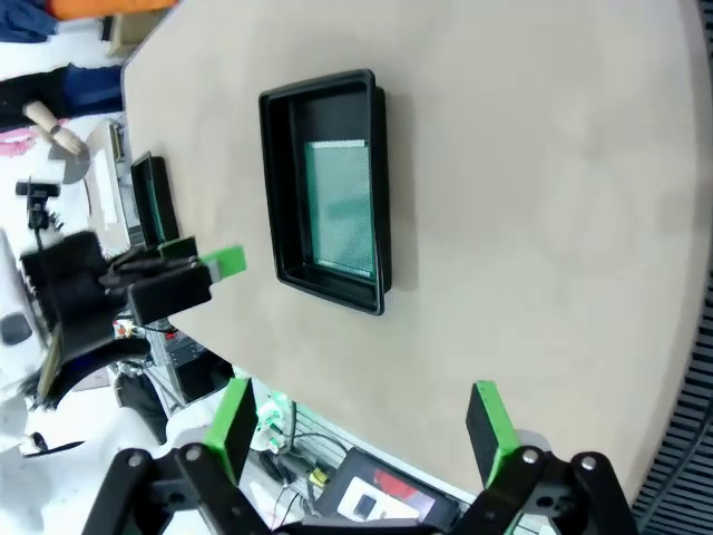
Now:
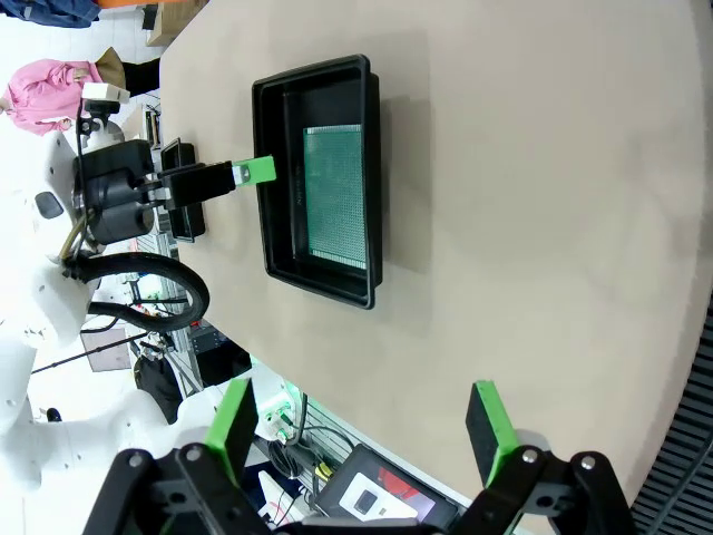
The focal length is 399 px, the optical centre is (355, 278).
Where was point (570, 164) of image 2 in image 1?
[565, 166]
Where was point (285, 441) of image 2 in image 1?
[277, 451]
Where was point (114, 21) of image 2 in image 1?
[71, 35]
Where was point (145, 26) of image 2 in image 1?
[103, 38]
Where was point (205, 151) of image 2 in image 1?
[178, 163]
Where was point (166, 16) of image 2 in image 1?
[125, 27]
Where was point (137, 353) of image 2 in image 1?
[116, 371]
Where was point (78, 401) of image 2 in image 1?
[61, 424]
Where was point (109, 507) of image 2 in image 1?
on the gripper
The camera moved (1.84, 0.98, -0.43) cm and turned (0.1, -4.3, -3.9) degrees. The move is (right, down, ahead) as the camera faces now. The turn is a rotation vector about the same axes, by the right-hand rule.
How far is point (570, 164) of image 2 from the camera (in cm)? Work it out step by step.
In image 1: (565, 166)
Lens distortion: too large to triangulate
Depth by eye ≈ 20.3 cm
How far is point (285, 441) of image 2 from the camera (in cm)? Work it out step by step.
In image 1: (277, 451)
Lens distortion: too large to triangulate
Depth by eye ≈ 86.2 cm
